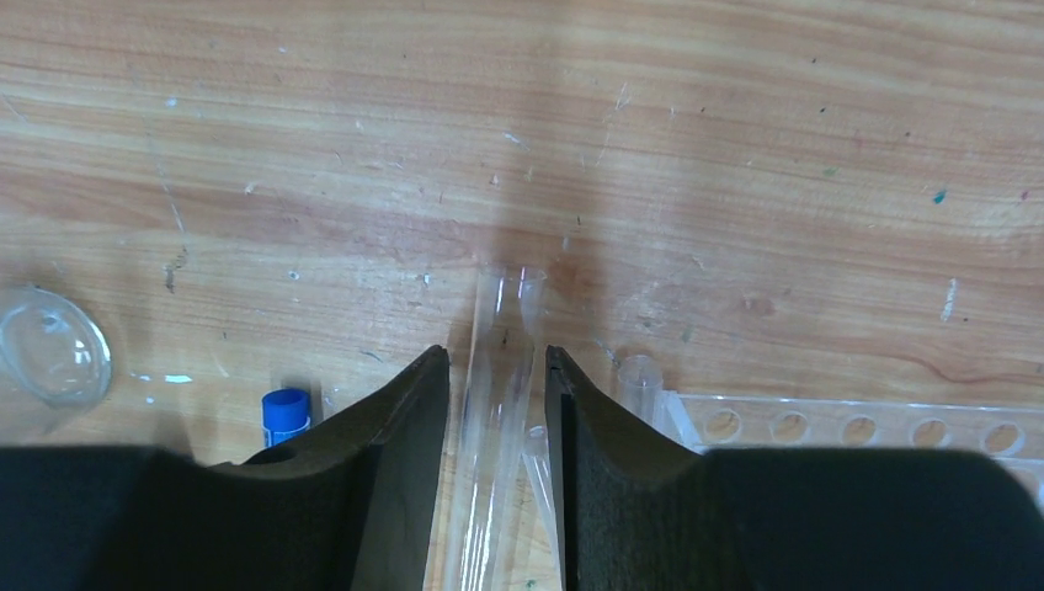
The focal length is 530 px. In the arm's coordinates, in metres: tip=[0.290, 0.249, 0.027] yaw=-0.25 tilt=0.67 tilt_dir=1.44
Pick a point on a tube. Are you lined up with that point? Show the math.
Tube: pixel (505, 331)
Where the gripper would land if lowered straight down: (498, 354)
Gap right in the picture ≈ 0.001 m
Gap up in the picture ≈ 0.007 m
Picture right, in the arm's axes = (cos(yaw), sin(yaw)) = (cos(-0.25), sin(-0.25)) = (0.969, -0.247)
Picture up, in the arm's axes = (-sin(yaw), cos(yaw)) = (0.247, 0.969)
Move = gap right · picture right + gap up · picture up = 0.001 · (0.969, -0.247) + 0.007 · (0.247, 0.969) = (0.003, 0.007) m
Goal = tip + move = (0.290, 0.249) + (0.003, 0.007) = (0.293, 0.256) m
Distance to move = √(0.003² + 0.007²) = 0.008 m
Lined up (within 0.02 m)? 0.008 < 0.02, so yes
